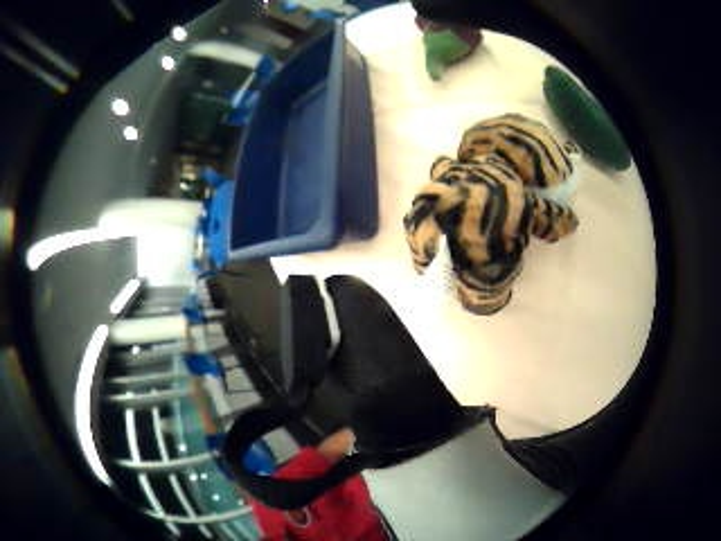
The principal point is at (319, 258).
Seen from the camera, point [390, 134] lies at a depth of 0.168m.
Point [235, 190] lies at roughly 0.266m from the camera.
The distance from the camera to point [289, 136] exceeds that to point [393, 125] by 0.142m.
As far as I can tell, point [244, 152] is 0.270m from the camera.
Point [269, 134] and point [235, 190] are 0.143m apart.
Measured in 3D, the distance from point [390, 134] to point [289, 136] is 0.226m.
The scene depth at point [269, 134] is 0.294m.
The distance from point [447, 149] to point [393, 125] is 0.075m.
